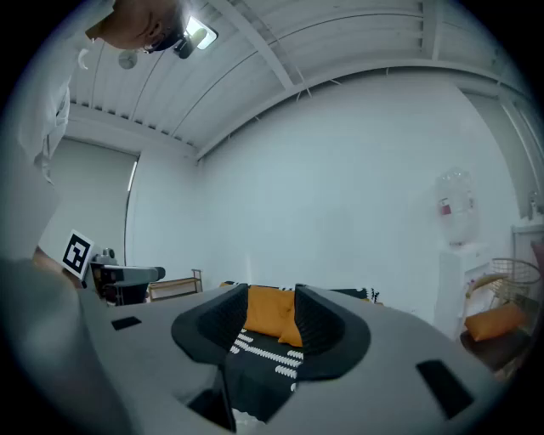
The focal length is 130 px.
- farther from lens, point (x=306, y=332) or the orange pillow at (x=265, y=305): The orange pillow at (x=265, y=305)
- shallower of point (x=371, y=234) and point (x=226, y=239): Point (x=371, y=234)
- depth of point (x=211, y=231): 180.0cm
- point (x=331, y=248) depth estimate: 95.7cm
